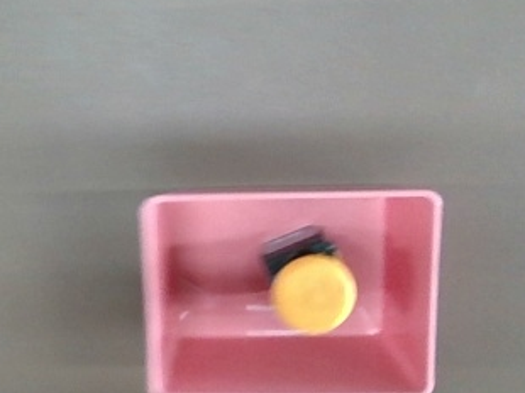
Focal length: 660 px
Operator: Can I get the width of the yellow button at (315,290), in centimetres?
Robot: 3.9 centimetres
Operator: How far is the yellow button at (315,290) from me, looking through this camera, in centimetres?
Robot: 31.3 centimetres
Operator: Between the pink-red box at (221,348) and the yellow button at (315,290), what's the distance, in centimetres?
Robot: 10.1 centimetres
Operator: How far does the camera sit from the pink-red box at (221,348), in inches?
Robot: 15.5 inches
